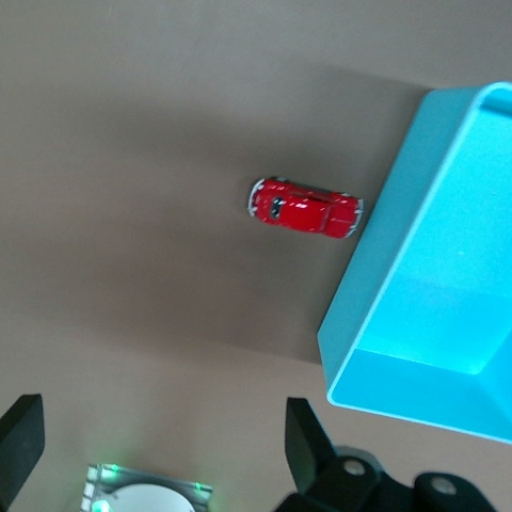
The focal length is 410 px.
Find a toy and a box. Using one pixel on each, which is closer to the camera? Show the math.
Toy: pixel (304, 208), depth ~ 40.7 cm
Box: pixel (448, 309), depth ~ 48.5 cm
Comparison: 40.7 < 48.5
Answer: toy
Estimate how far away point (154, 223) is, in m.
0.456
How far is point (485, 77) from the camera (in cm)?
37.8
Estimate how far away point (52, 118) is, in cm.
41.2
